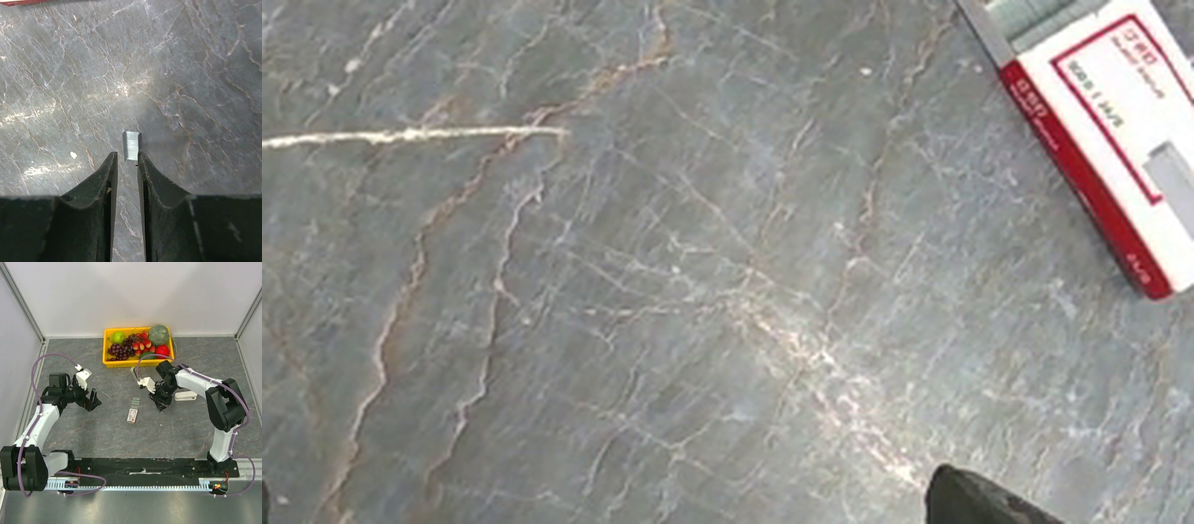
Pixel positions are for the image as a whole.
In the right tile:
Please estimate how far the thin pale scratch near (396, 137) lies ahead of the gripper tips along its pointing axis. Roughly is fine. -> 13 centimeters.
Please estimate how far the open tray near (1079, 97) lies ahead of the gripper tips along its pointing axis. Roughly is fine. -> 14 centimeters.
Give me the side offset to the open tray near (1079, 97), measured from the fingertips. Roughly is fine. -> Around 12 centimeters to the right.
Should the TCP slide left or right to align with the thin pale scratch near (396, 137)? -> Left for the thin pale scratch near (396, 137).
